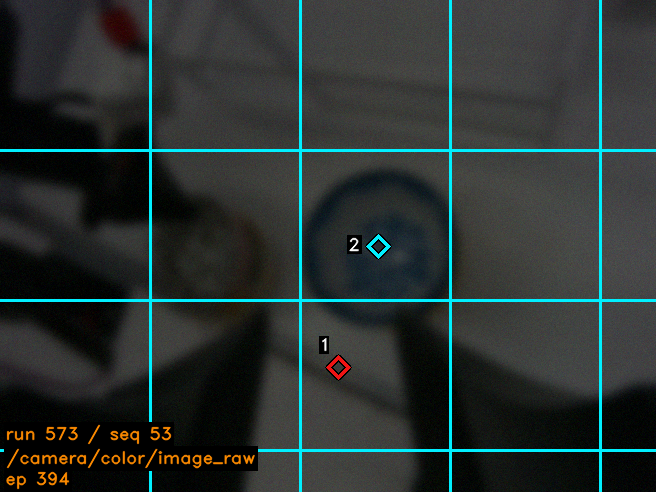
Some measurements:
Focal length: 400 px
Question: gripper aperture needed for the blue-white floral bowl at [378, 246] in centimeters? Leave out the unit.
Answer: 11.6

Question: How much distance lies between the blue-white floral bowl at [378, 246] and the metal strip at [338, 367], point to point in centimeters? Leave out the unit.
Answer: 13.9

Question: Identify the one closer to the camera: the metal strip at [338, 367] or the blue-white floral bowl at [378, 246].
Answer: blue-white floral bowl

